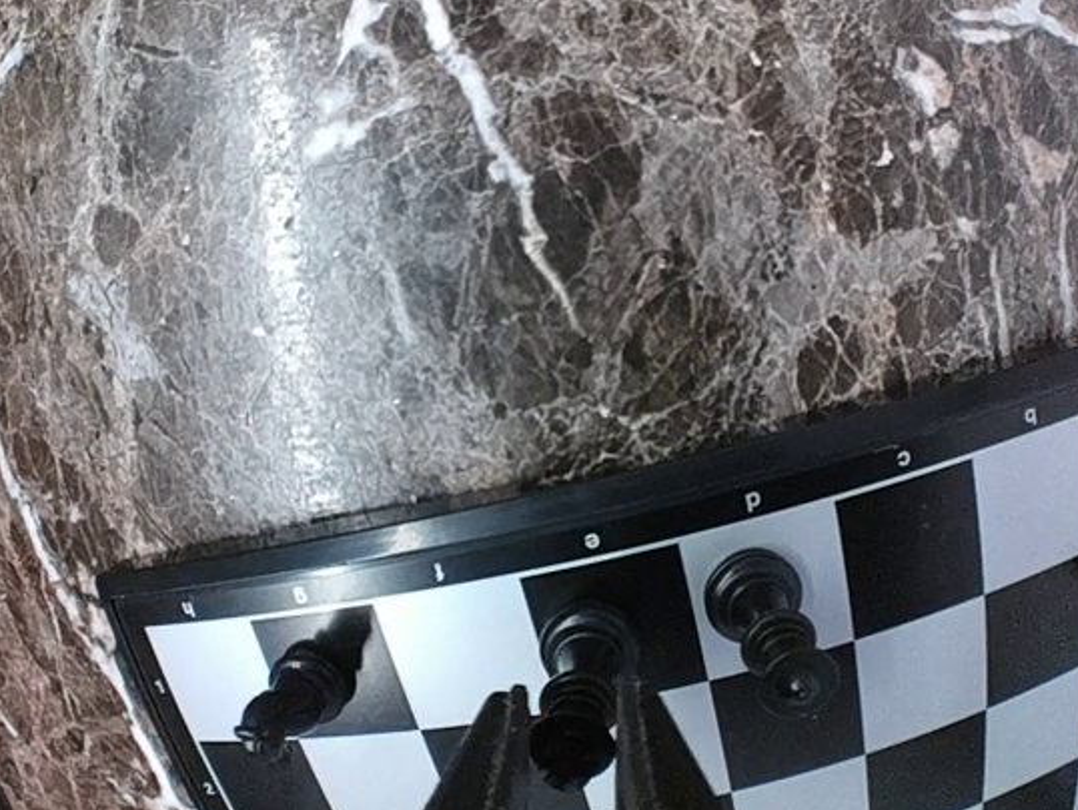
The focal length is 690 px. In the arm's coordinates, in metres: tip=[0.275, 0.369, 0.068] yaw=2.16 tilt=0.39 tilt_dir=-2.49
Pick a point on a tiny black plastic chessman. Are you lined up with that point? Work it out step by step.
Tiny black plastic chessman: at (756, 588)
Going straight down, the gripper lands at: (577, 643)
Error right in the image: about 0.032 m
Error up in the image: about 0.011 m
Image right, in the arm's axes = (cos(yaw), sin(yaw)) = (cos(2.16), sin(2.16)) = (-0.556, 0.831)
Image up, in the arm's axes = (-sin(yaw), cos(yaw)) = (-0.831, -0.556)
Move = error right * image right + error up * image up = 0.032 * (-0.556, 0.831) + 0.011 * (-0.831, -0.556) = (-0.027, 0.020) m
Target = tip + move = (0.275, 0.369) + (-0.027, 0.020) = (0.248, 0.389) m
Length of the move = sqrt((-0.027)^2 + 0.020^2) = 0.034 m
Lined up (within 0.02 m)? 0.034 >= 0.02, so no
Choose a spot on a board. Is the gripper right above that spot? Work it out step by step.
Board: at (956, 524)
Going straight down, the gripper lands at: (577, 643)
Error right in the image: about 0.078 m
Error up in the image: about 0.018 m
Image right, in the arm's axes = (cos(yaw), sin(yaw)) = (cos(2.16), sin(2.16)) = (-0.556, 0.831)
Image up, in the arm's axes = (-sin(yaw), cos(yaw)) = (-0.831, -0.556)
Move = error right * image right + error up * image up = 0.078 * (-0.556, 0.831) + 0.018 * (-0.831, -0.556) = (-0.058, 0.055) m
Target = tip + move = (0.275, 0.369) + (-0.058, 0.055) = (0.217, 0.424) m
Length of the move = sqrt((-0.058)^2 + 0.055^2) = 0.080 m
Lined up (within 0.02 m)? 0.080 >= 0.02, so no
